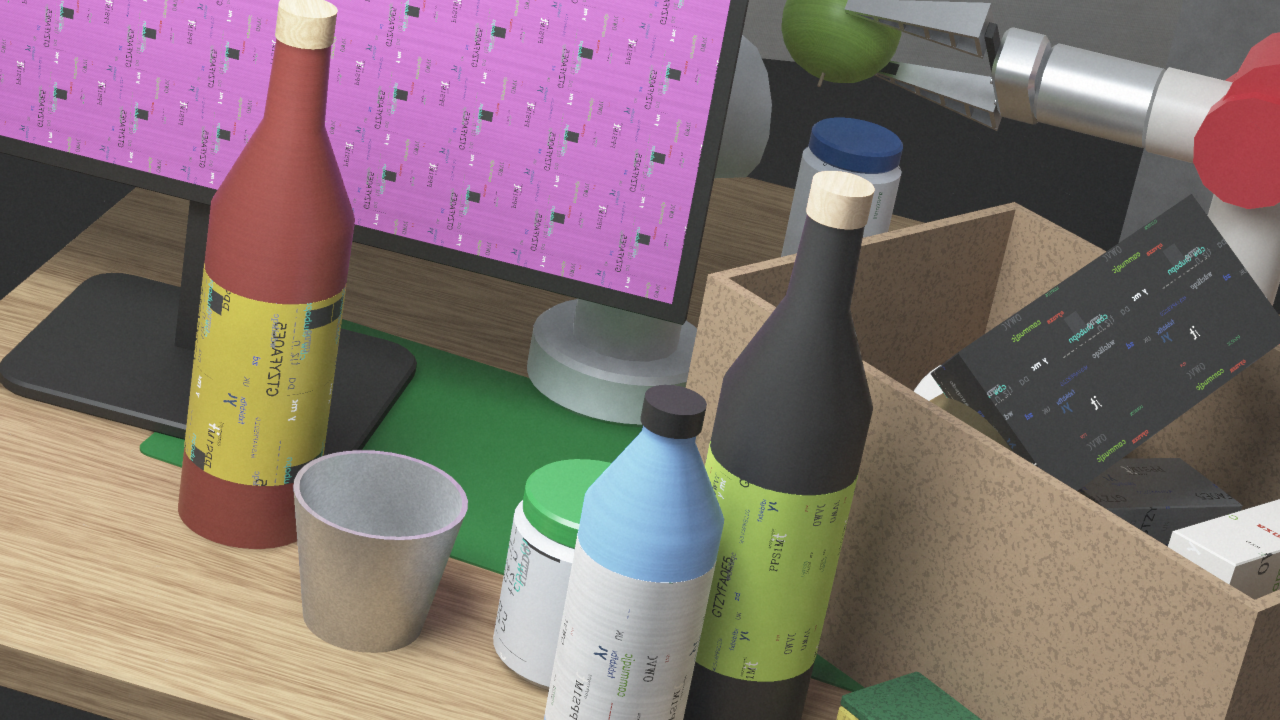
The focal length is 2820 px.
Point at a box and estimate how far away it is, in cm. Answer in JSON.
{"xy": [1117, 348], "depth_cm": 147.8}
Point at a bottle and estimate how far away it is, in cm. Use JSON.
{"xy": [270, 304], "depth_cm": 147.1}
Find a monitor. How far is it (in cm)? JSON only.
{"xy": [422, 149], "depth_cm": 161.0}
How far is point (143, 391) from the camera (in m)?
1.66
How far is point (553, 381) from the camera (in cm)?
174.0
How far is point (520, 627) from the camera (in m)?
1.46
